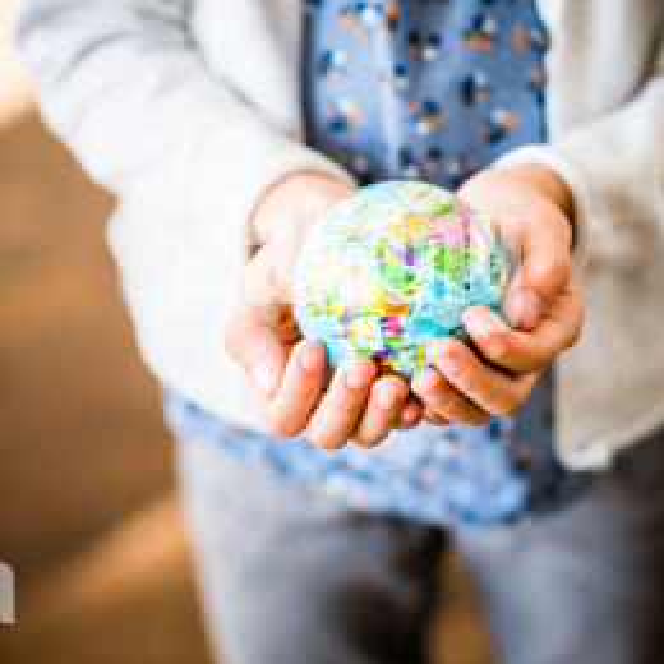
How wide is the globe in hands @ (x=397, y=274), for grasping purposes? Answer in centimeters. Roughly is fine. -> 7 centimeters
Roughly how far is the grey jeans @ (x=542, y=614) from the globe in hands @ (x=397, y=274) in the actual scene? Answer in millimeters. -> 257 millimeters
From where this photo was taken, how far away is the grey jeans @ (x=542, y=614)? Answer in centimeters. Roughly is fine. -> 63 centimeters
